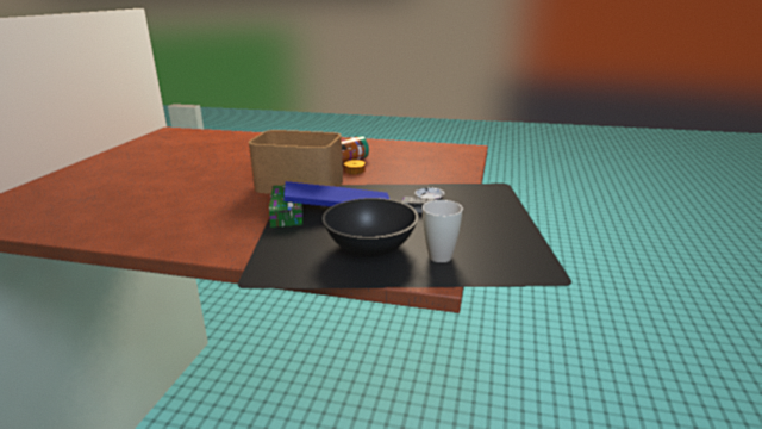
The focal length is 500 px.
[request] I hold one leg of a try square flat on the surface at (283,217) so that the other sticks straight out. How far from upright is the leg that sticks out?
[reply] 90 degrees.
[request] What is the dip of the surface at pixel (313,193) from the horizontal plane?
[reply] 10 degrees.
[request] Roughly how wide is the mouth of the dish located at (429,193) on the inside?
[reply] 0.058 metres.
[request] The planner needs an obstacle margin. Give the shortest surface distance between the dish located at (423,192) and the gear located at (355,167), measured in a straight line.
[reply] 0.190 metres.
